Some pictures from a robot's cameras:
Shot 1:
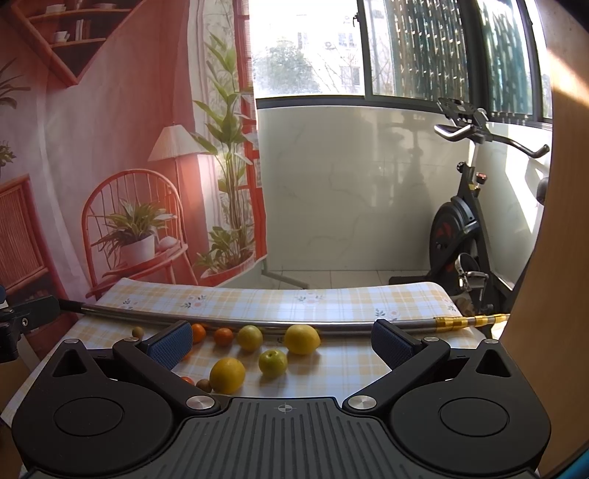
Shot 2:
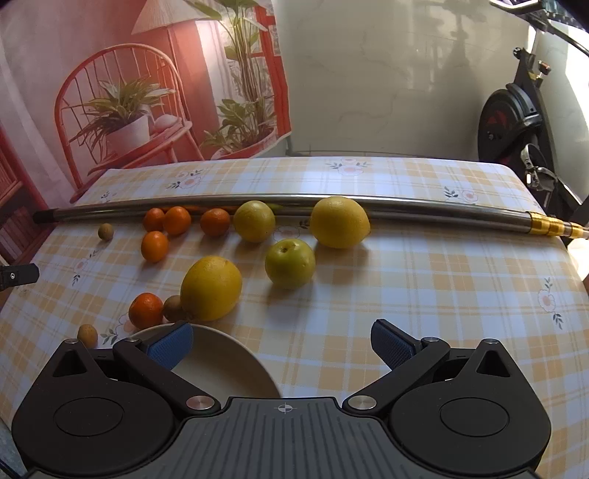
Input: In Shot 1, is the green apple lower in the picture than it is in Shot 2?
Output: Yes
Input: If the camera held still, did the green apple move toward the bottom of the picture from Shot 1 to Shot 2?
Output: No
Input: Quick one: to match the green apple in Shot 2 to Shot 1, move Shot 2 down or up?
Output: Down
